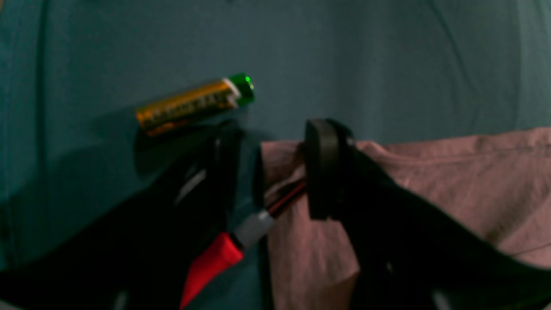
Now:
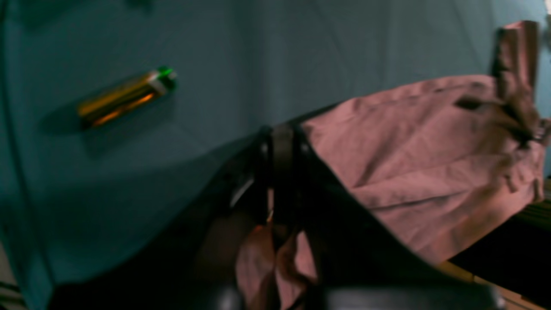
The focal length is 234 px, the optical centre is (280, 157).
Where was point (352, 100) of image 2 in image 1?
[470, 142]
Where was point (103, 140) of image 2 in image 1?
[157, 153]
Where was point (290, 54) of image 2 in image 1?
[393, 74]
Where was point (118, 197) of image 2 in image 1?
hidden
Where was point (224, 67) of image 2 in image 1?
[310, 82]
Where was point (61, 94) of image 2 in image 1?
[124, 93]
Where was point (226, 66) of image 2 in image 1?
[313, 80]
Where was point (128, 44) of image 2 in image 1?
[206, 45]
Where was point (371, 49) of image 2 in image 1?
[500, 78]
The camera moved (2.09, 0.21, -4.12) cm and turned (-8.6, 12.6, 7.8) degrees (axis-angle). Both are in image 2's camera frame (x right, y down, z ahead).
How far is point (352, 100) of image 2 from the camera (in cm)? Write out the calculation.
Same point in image 1: (470, 142)
Lens distortion: small
With the camera's turn undone = (470, 142) rotated by (8.6, -12.6, -7.8) degrees = (395, 91)
Shift in x = 395 - 352 = 43 px
Pixels from centre = 395 - 280 = 115 px
Depth = (focal length * move right - pixels from centre * move ahead) / shift = (234 * 2.09 - 115 * (-4.12)) / 43 = (489.06 - (-473.8)) / 43 = 962.86 / 43 = 22.4 cm
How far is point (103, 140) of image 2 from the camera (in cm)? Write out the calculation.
Same point in image 1: (157, 153)
Lens distortion: small
With the camera's turn undone = (157, 153) rotated by (8.6, -12.6, -7.8) degrees = (78, 138)
Shift in x = 78 - 103 = -25 px
Pixels from centre = 78 - 280 = -202 px
Depth = (focal length * move right - pixels from centre * move ahead) / shift = (234 * 2.09 - (-202) * (-4.12)) / (-25) = (489.06 - 832.24) / (-25) = -343.18 / (-25) = 13.7 cm
